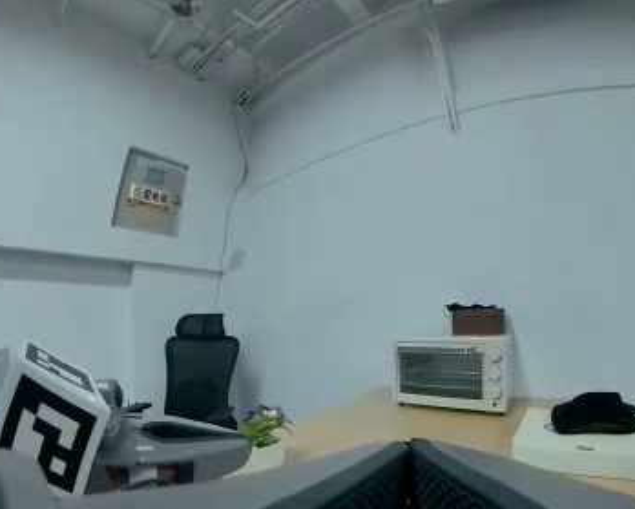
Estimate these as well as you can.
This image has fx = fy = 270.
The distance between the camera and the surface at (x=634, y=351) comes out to 0.5 meters.
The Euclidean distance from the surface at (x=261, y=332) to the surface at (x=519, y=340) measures 1.6 meters.
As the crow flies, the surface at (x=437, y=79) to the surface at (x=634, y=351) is 1.6 meters.
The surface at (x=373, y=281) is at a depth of 1.4 meters.
